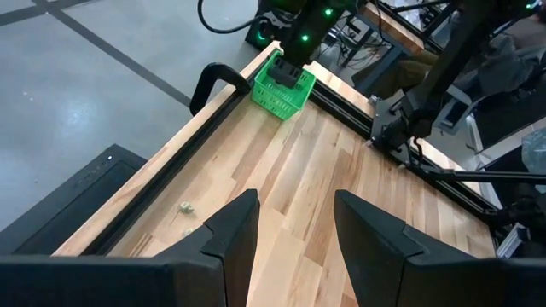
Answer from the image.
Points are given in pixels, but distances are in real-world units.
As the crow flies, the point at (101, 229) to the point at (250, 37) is 2.19 m.
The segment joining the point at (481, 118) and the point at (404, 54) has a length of 2.60 m.
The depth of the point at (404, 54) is 1.52 m.
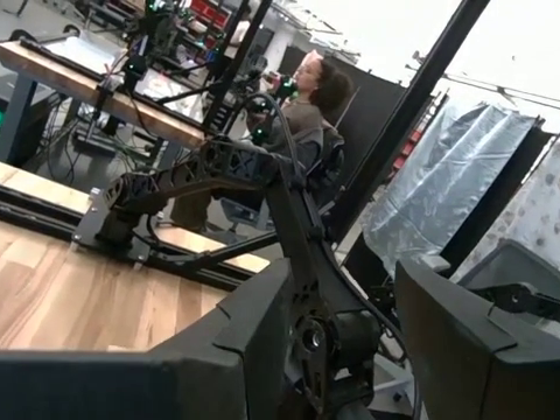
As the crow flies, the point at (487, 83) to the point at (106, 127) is 4.05 m.
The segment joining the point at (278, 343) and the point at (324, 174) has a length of 2.26 m.
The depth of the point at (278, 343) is 0.08 m.
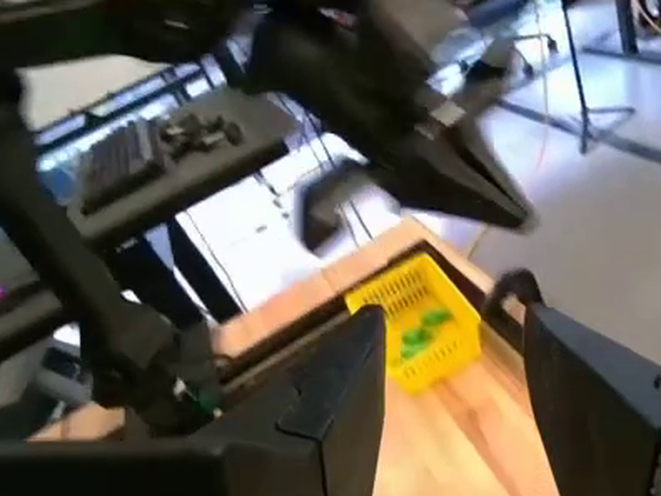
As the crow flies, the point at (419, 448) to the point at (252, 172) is 0.64 m.
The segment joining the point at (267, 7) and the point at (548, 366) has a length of 0.30 m.
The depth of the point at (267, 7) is 0.33 m.
